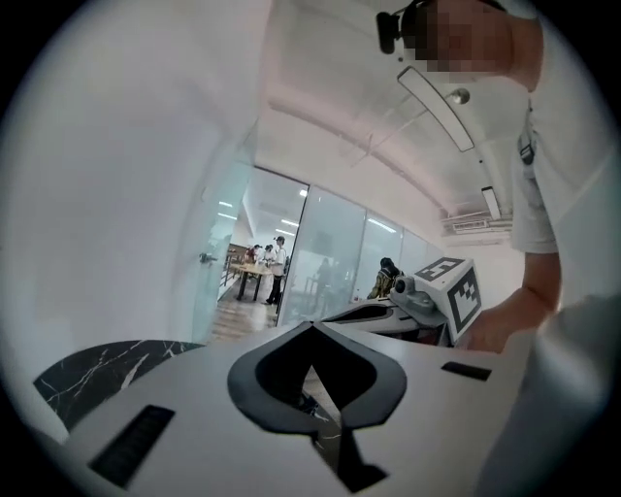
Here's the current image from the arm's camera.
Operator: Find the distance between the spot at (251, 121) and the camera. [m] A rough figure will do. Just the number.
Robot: 1.13
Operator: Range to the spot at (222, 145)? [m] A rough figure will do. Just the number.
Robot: 0.86
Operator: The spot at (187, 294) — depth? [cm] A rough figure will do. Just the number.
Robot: 91
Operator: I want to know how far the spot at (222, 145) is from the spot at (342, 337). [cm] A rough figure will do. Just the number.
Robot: 133
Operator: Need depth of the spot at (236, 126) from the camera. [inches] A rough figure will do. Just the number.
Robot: 36
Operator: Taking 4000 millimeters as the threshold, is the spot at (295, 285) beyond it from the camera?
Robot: No.
